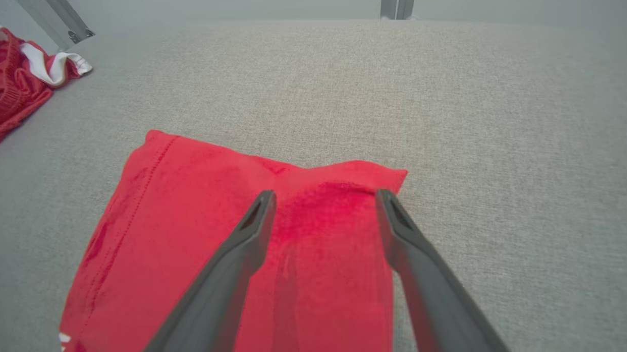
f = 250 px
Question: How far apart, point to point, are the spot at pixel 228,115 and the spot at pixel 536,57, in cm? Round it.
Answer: 33 centimetres

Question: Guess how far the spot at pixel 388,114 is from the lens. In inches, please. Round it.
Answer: 9 inches

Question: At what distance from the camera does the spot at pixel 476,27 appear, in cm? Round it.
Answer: 31 centimetres

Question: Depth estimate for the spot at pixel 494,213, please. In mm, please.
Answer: 170 millimetres

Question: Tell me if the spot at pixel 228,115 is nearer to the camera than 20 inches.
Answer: yes

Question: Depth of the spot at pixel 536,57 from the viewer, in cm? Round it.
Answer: 26 centimetres

